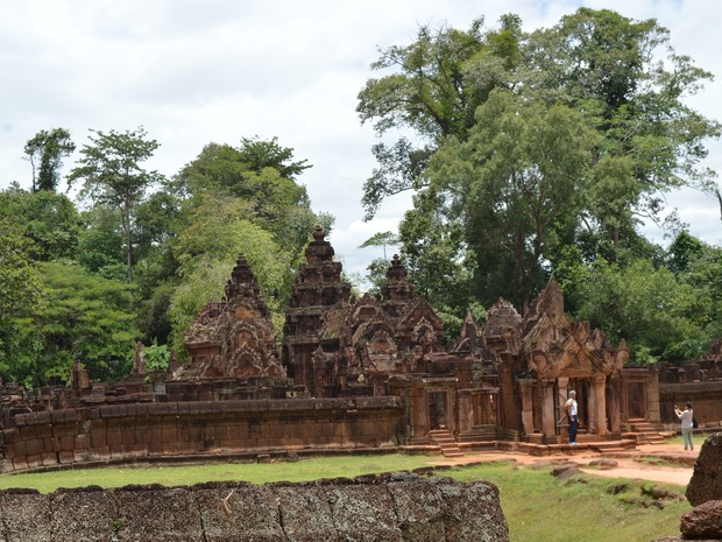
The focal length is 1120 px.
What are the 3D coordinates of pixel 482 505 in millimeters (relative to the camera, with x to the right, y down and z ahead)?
(826, 1589, 7576)

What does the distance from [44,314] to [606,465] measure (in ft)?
126

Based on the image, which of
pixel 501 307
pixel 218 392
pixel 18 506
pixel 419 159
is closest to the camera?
pixel 18 506

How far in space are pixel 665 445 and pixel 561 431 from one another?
232cm

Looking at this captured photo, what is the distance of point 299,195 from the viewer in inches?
2928

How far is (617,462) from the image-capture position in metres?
21.1

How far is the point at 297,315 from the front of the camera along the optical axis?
4451 centimetres

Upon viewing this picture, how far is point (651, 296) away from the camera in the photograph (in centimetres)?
4725

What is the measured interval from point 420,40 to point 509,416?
39.4m

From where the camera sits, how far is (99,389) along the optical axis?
3433cm

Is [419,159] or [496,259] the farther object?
[419,159]

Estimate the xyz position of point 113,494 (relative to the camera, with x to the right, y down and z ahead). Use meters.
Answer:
(-1.63, 1.47, 7.39)

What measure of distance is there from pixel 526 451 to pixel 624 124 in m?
38.1

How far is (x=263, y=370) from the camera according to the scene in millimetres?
37859

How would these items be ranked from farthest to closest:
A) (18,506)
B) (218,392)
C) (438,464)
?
(218,392), (438,464), (18,506)

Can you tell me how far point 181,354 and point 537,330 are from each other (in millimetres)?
32902

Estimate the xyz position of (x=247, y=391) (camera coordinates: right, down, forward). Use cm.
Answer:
(-266, 281, 2622)

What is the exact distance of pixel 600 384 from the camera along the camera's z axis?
2492 cm

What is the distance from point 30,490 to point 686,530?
446 centimetres

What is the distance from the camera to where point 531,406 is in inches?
974

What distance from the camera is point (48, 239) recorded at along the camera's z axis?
6844 centimetres

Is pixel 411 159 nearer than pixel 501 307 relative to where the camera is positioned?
No

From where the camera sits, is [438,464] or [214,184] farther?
[214,184]
